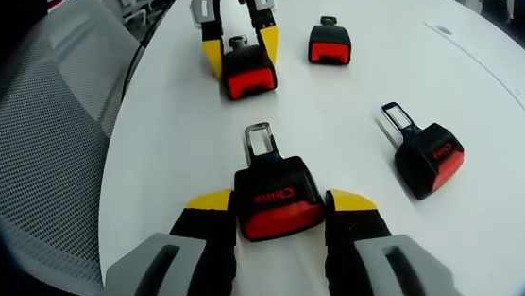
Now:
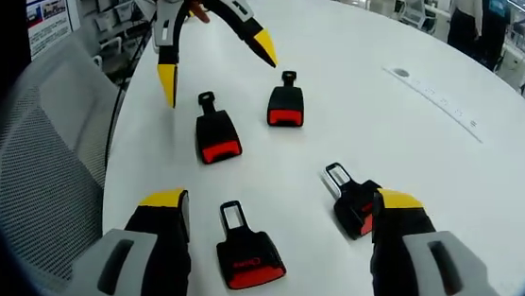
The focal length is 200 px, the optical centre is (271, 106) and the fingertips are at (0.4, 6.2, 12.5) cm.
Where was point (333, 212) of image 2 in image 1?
[394, 162]
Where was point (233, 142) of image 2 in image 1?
[267, 70]
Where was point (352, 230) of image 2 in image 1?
[419, 185]
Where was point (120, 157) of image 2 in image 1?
[134, 99]
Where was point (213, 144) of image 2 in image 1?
[241, 72]
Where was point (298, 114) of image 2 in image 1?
[345, 49]
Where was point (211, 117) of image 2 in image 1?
[240, 51]
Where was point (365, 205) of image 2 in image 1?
[436, 150]
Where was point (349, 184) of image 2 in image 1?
[411, 128]
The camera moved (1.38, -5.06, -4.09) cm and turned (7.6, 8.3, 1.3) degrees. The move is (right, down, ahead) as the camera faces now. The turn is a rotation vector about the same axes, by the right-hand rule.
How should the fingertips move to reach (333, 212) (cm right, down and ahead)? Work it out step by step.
In image 1: (394, 162)
Lens distortion: too large to triangulate
Depth ≈ 18.2 cm
Right of the camera ≈ 6.5 cm
Down from the camera ≈ 11.1 cm
From the fingertips = (right, down, depth) - fingertips = (6.5, 11.1, 18.2) - (0.4, 6.2, 12.5) = (6.1, 4.9, 5.7) cm
Would the fingertips close on that exact spot? no
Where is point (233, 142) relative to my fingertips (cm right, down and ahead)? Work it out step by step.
In image 1: (267, 70)
Lens distortion: small
Without the rotation = (267, 70) rotated by (-7.6, -8.3, -1.3) degrees = (237, 97)
Shift in y = 97 - 142 = -45 px
Pixels from centre = 97 - 106 = -9 px
Depth = (focal length * move down - pixels from centre * move ahead) / shift = (200 * (-5.06) - (-9) * (-4.09)) / (-45) = (-1012 - 36.81) / (-45) = -1048.81 / (-45) = 23.3 cm
Right of the camera ≈ -4.6 cm
Down from the camera ≈ 4.3 cm
From the fingertips = (right, down, depth) - fingertips = (-4.6, 4.3, 23.3) - (0.4, 6.2, 12.5) = (-5.0, -1.9, 10.8) cm
Would the fingertips close on that exact spot? no
